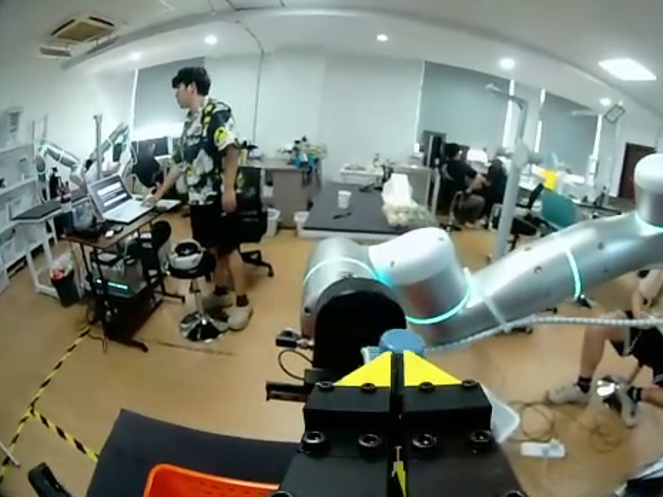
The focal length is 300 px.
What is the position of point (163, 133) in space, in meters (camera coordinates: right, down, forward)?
(-3.134, -1.978, 4.569)

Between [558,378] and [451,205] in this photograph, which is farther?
[451,205]

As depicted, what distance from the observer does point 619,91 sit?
96.20 inches

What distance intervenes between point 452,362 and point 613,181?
20.427 feet

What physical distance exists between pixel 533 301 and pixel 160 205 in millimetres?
2074

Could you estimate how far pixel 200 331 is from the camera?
1.764 meters

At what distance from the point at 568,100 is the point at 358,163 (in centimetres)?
440.8

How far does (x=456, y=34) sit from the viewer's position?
2636 mm

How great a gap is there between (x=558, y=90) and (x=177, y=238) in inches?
245.29

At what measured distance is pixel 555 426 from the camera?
100.5 cm

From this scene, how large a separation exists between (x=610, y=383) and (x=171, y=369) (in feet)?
8.618

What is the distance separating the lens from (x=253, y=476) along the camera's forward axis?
311 millimetres

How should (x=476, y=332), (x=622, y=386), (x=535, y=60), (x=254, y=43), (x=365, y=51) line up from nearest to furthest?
(x=476, y=332) < (x=622, y=386) < (x=535, y=60) < (x=254, y=43) < (x=365, y=51)

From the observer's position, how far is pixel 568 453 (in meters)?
0.834

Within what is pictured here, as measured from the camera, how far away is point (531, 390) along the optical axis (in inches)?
49.92

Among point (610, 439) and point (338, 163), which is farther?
point (338, 163)

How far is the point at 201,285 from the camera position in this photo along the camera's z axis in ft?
7.623

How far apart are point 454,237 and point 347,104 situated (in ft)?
8.616

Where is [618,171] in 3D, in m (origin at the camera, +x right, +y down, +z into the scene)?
(5.931, -1.650, 4.083)

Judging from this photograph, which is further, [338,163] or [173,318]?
[338,163]

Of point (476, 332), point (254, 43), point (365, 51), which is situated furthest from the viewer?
point (365, 51)

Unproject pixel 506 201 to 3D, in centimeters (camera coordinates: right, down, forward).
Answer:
(120.6, -32.9, 183.2)

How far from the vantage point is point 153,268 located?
2213 mm
